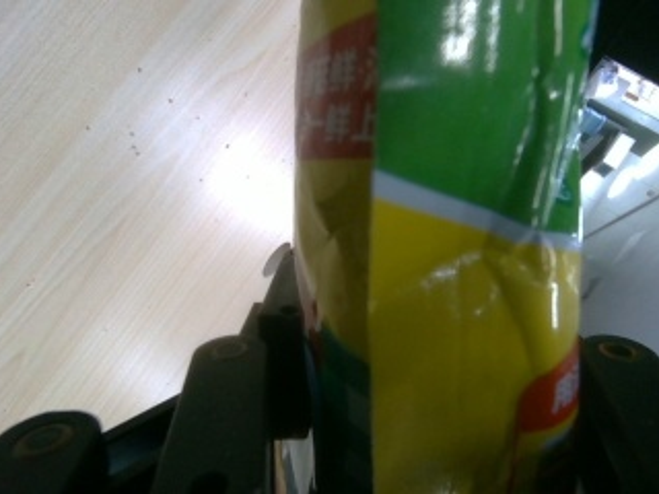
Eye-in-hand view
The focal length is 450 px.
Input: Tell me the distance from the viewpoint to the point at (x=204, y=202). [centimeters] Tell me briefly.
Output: Seen from the camera, the point at (x=204, y=202) lies at a depth of 31.0 cm.
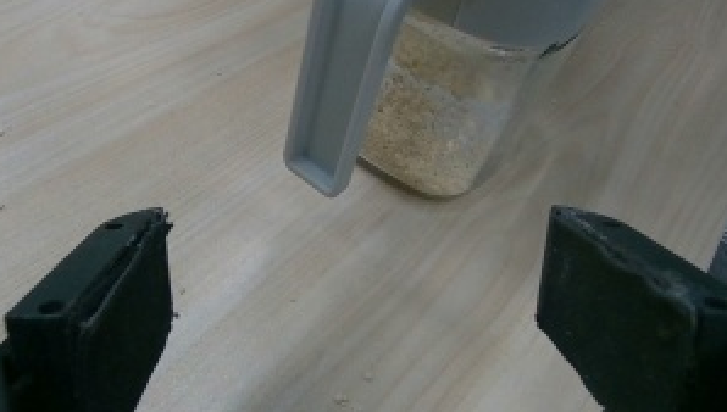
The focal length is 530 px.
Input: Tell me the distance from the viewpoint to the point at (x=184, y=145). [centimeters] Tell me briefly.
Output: Seen from the camera, the point at (x=184, y=145) lies at a depth of 19.4 cm.
